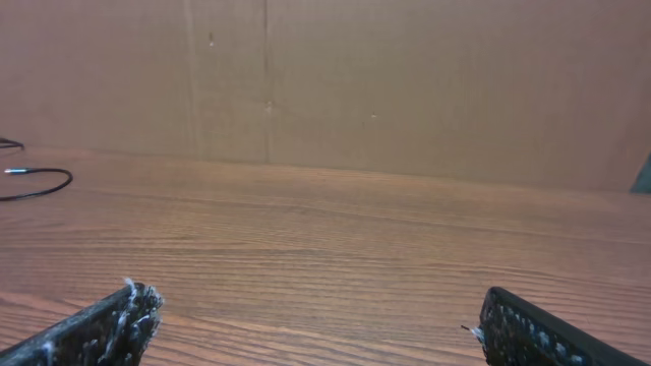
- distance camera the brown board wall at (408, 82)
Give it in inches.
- 22.0 in
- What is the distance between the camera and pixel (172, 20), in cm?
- 56.3 cm
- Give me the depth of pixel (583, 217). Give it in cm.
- 50.1 cm
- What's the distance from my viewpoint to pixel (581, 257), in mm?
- 410 mm
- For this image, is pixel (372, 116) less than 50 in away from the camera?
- yes
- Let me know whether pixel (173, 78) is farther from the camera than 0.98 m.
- no
